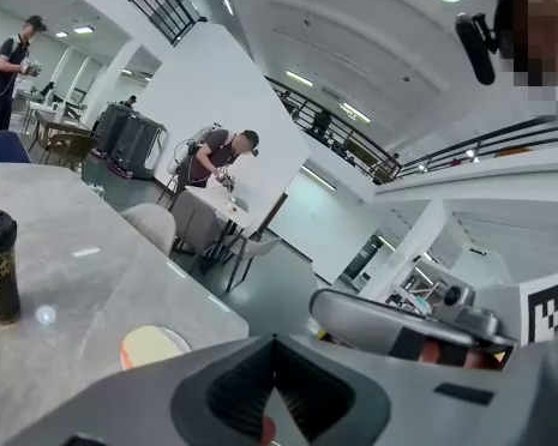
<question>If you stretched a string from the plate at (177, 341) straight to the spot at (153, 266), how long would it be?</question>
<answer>Best guess: 26.5 cm.</answer>
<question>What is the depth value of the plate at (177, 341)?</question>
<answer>It's about 30.2 cm away.</answer>
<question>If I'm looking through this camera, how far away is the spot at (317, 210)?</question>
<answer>It's roughly 361.5 cm from the lens.</answer>
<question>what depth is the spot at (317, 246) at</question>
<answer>Maybe 366.4 cm.</answer>
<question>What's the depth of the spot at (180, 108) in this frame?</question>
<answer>275.4 cm, roughly.</answer>
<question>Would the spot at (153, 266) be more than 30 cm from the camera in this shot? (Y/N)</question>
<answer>Y.</answer>
